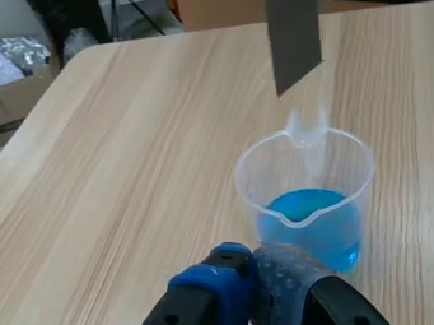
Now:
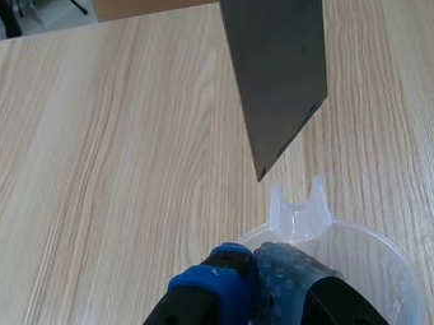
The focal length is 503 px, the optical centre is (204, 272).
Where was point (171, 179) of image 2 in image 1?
[226, 137]
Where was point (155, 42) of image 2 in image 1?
[228, 48]
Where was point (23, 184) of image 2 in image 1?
[117, 138]
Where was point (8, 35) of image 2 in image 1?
hidden
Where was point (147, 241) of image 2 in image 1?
[203, 175]
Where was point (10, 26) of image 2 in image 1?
hidden
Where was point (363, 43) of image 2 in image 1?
[389, 52]
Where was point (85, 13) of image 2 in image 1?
hidden
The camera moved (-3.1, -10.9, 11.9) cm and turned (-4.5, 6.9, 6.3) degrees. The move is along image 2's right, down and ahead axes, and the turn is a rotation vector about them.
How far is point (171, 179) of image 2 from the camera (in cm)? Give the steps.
In image 1: (226, 137)
Lens distortion: small
With the camera's turn undone = (226, 137) rotated by (4.5, -6.9, -6.3) degrees = (148, 95)
Parallax in y = 95 - 179 = -84 px
Pixels from centre = 95 - 272 = -177 px
Depth = (focal length * move down - pixels from centre * move ahead) / parallax = (503 * (-10.9) - (-177) * 11.9) / (-84) = (-5482.7 - (-2106.3)) / (-84) = -3376.4 / (-84) = 40.2 cm
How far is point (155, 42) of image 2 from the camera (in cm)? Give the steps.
In image 1: (228, 48)
Lens distortion: small
With the camera's turn undone = (228, 48) rotated by (4.5, -6.9, -6.3) degrees = (139, 0)
Parallax in y = 0 - 42 = -42 px
Pixels from centre = 0 - 272 = -272 px
Depth = (focal length * move down - pixels from centre * move ahead) / parallax = (503 * (-10.9) - (-272) * 11.9) / (-42) = (-5482.7 - (-3236.8)) / (-42) = -2245.9 / (-42) = 53.5 cm
